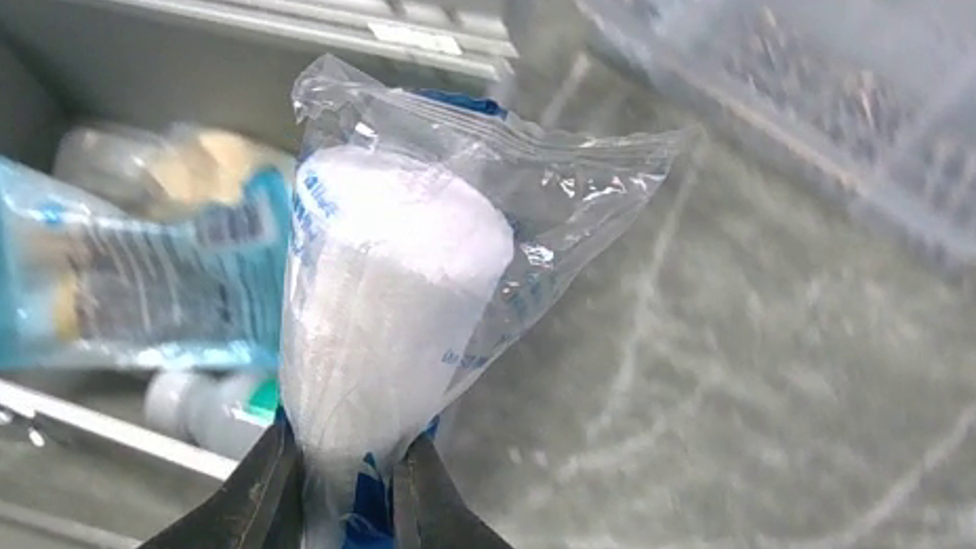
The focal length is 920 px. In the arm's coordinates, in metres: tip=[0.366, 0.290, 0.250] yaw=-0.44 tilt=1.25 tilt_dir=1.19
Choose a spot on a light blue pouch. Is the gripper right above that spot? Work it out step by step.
Light blue pouch: at (91, 289)
Where the gripper would land: (349, 450)
Error right in the image ≈ -0.150 m
Error up in the image ≈ 0.116 m
Image right, in the arm's axes = (cos(yaw), sin(yaw)) = (cos(-0.44), sin(-0.44)) = (0.905, -0.426)
Image up, in the arm's axes = (-sin(yaw), cos(yaw)) = (0.426, 0.905)
Move = error right × image right + error up × image up = -0.150 × (0.905, -0.426) + 0.116 × (0.426, 0.905) = (-0.086, 0.169) m
Target = tip + move = (0.366, 0.290) + (-0.086, 0.169) = (0.280, 0.459) m
Distance to move = √((-0.086)² + 0.169²) = 0.190 m
Lined up (within 0.02 m)? 0.190 ≥ 0.02, so no
